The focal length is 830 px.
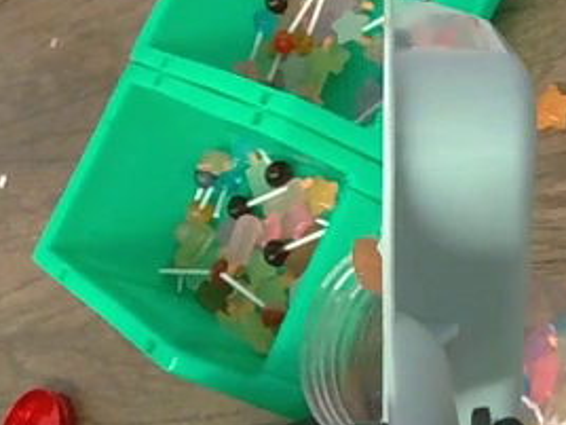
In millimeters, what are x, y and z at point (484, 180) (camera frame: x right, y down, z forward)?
(30, -5, 120)

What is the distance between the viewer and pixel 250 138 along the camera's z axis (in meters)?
0.479

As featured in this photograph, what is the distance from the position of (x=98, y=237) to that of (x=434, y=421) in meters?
0.402

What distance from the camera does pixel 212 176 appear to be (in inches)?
19.55

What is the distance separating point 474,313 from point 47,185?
1.852ft

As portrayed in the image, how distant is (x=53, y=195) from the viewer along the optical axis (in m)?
0.639

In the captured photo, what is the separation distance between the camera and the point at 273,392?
37.0 cm

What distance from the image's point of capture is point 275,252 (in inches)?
17.41

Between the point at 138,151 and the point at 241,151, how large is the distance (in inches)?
2.28

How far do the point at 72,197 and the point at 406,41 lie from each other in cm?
36.0

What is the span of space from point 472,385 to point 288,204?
0.335 m

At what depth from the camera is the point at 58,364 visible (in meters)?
0.566

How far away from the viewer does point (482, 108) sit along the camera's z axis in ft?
0.394

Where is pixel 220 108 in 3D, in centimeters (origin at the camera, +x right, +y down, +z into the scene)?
(-2.8, -5.0, 40.2)

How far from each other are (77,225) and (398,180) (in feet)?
1.226

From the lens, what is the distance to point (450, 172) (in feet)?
0.389

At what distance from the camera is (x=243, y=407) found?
44.3 centimetres

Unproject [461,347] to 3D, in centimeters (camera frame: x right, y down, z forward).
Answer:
(2.7, 2.0, 12.2)
